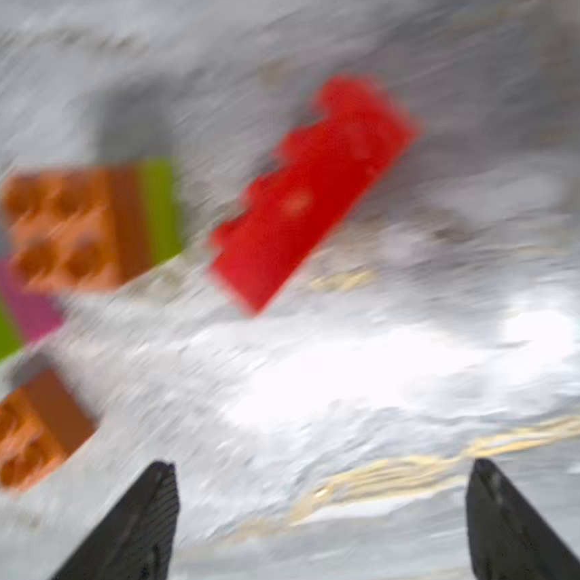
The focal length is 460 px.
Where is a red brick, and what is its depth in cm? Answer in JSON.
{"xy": [312, 191], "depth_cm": 11.4}
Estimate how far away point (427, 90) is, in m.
0.133
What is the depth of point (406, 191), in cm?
14.1
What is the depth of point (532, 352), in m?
0.142
